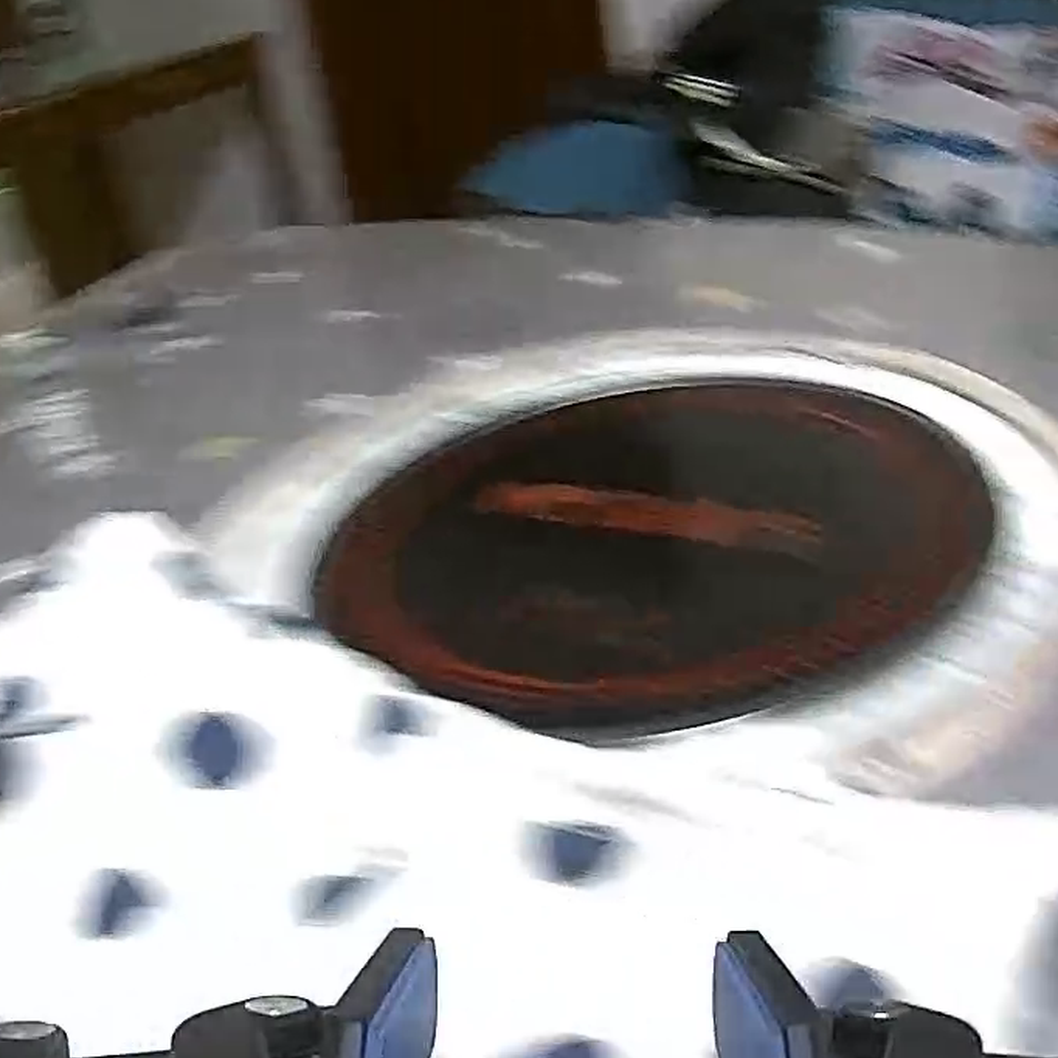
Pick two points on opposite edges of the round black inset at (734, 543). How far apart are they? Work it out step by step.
Real size ≈ 22.8 cm
Edges: (325, 625), (990, 492)
Size in the image = √((990 - 325)² + (625 - 492)²) = 678 px
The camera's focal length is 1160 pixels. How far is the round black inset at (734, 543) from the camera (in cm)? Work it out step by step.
Depth = focal length × real size / size in the image = 1160 × 22.8 / 678 = 39.0 cm
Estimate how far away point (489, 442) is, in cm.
46.2
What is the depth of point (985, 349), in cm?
46.7
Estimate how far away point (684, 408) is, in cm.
46.2
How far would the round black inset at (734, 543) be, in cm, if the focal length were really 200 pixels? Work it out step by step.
Depth = focal length × real size / size in the image = 200 × 22.8 / 678 = 6.7 cm
